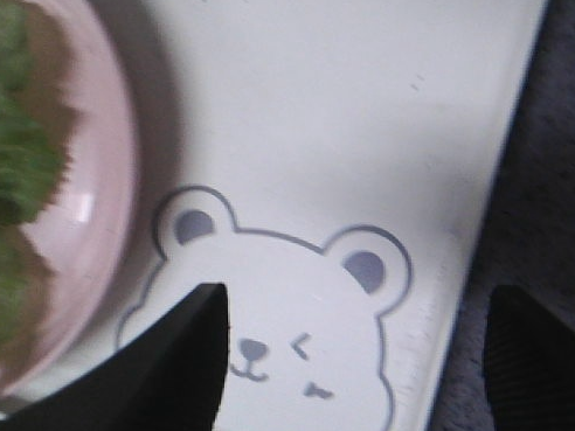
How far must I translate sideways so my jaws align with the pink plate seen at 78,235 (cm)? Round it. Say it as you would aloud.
Left: eleven centimetres.

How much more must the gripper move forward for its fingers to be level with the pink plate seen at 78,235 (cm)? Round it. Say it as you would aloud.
Eleven centimetres.

